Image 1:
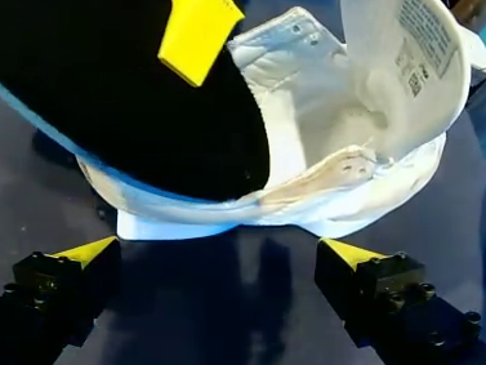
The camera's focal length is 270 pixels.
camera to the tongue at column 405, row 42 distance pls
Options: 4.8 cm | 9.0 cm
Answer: 9.0 cm
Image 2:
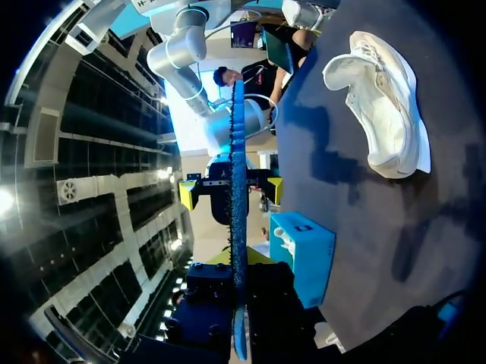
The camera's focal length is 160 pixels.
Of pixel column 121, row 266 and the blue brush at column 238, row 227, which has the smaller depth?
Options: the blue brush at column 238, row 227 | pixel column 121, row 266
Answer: the blue brush at column 238, row 227
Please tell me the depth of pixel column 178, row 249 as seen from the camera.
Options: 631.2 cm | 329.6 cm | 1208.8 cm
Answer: 631.2 cm
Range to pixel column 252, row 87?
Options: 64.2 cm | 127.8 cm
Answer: 127.8 cm
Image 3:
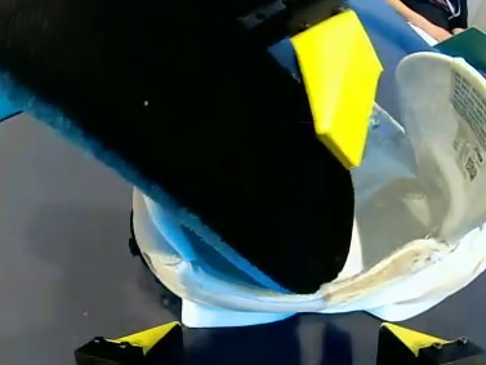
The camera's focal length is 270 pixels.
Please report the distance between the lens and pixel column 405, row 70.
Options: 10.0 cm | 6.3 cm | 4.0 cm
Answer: 10.0 cm
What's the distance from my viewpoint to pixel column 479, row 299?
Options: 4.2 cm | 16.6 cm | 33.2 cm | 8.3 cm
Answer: 16.6 cm
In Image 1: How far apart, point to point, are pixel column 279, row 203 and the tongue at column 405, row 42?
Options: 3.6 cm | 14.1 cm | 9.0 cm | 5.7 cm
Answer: 9.0 cm
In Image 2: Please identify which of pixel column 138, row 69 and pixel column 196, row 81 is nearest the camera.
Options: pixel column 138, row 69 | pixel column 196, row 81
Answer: pixel column 196, row 81
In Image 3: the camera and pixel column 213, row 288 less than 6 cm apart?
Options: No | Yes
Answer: No
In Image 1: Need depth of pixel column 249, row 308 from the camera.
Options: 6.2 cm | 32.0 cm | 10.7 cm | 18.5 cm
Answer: 18.5 cm
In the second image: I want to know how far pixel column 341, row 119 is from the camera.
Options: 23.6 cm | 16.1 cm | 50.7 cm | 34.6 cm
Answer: 34.6 cm
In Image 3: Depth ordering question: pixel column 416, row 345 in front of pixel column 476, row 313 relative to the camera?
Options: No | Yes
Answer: Yes
